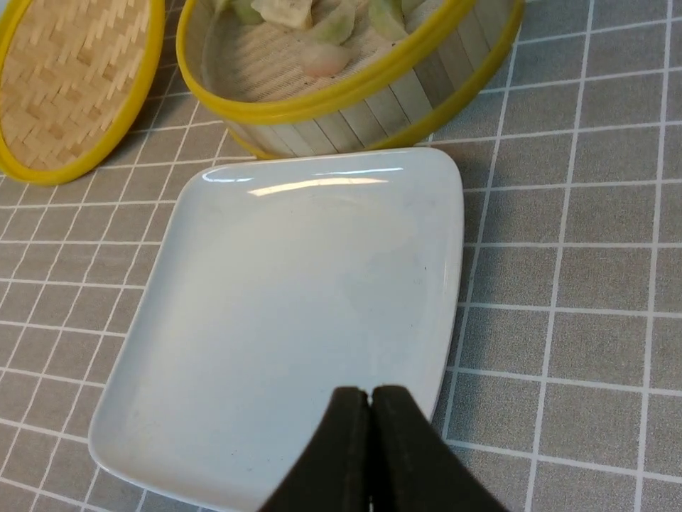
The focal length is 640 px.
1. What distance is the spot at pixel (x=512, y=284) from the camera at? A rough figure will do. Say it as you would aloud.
three hundred seventy-one millimetres
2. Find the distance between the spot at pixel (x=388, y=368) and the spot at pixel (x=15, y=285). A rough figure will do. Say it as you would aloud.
four hundred six millimetres
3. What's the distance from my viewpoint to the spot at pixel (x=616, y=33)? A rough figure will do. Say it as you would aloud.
four hundred twenty millimetres
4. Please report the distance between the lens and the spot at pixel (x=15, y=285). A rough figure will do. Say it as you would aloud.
six hundred nine millimetres
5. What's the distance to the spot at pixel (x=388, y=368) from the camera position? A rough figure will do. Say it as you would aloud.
three hundred seventy-nine millimetres
